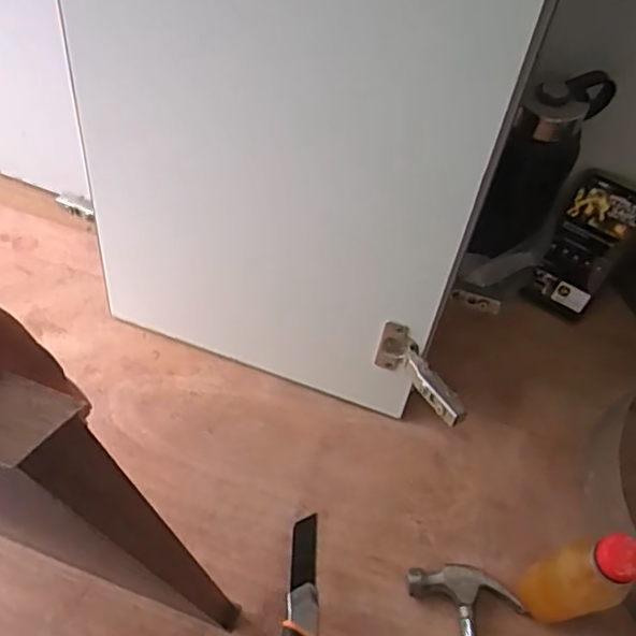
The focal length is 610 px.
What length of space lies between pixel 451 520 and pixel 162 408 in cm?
31.6

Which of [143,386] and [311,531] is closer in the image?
[311,531]

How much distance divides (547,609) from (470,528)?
0.328 feet

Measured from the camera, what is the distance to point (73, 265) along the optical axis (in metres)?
0.75

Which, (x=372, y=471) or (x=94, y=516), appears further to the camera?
(x=372, y=471)

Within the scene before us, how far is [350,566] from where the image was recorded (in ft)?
1.87

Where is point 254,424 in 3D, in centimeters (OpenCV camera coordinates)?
(-6.6, 11.1, 63.5)

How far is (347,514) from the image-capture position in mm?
592

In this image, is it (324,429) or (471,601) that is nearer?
(471,601)

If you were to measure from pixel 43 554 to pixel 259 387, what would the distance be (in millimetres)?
256

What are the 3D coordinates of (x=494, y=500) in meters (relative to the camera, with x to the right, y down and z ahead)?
(0.174, 0.179, 0.603)

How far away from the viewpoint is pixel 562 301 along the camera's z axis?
27.65 inches

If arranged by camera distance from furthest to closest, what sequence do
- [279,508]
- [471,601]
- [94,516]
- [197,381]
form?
1. [197,381]
2. [279,508]
3. [471,601]
4. [94,516]

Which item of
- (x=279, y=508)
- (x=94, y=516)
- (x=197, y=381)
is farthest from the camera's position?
(x=197, y=381)

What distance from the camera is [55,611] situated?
1.783ft

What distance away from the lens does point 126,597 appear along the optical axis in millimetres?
552

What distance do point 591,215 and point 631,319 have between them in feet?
0.48

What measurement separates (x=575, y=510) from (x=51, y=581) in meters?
0.49

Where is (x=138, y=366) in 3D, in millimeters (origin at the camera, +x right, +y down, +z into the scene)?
(-199, 54, 677)

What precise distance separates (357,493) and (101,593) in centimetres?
25.1

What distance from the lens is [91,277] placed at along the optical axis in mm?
746

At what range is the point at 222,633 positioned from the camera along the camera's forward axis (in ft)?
1.76

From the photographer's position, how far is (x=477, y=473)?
61.4 centimetres
